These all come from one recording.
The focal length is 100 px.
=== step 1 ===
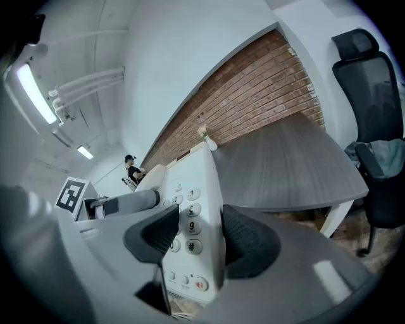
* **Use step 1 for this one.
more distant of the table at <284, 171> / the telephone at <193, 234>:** the table
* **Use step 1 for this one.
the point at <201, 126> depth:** 104.2 cm
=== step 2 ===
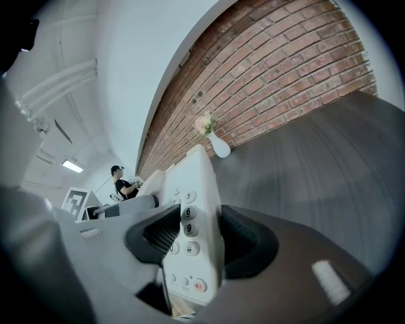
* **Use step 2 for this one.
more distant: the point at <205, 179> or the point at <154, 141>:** the point at <154, 141>
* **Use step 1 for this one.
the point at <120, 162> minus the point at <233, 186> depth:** 289.2 cm
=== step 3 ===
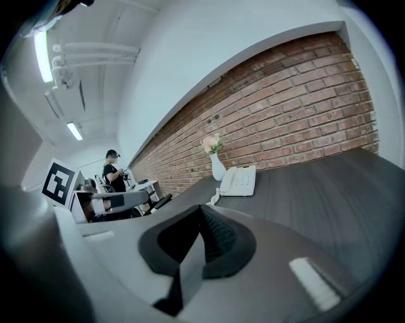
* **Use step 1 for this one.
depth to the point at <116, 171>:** 319.5 cm
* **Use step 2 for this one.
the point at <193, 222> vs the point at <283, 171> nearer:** the point at <193, 222>
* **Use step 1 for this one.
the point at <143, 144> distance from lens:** 215.3 cm
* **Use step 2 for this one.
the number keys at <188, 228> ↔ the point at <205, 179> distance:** 6.0 cm
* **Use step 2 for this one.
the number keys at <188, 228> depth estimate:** 8.9 cm
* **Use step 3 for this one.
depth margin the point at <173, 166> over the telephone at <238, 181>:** 72.1 cm
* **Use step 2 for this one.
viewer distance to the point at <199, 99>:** 56.9 cm
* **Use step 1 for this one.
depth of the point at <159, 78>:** 83.6 cm
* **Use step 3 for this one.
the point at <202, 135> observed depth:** 75.6 cm
